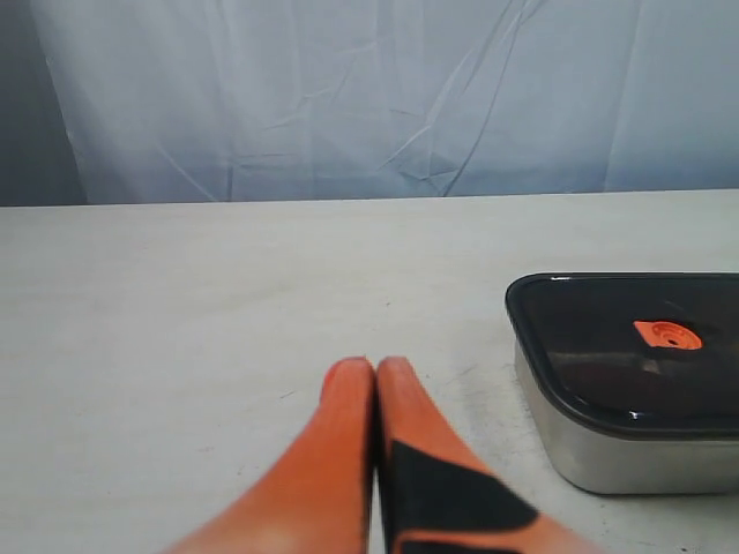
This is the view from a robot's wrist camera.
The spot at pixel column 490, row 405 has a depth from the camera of thirty-nine centimetres.
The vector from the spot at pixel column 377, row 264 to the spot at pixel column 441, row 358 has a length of fifteen centimetres.
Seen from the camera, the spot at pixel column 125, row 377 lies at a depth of forty-one centimetres.
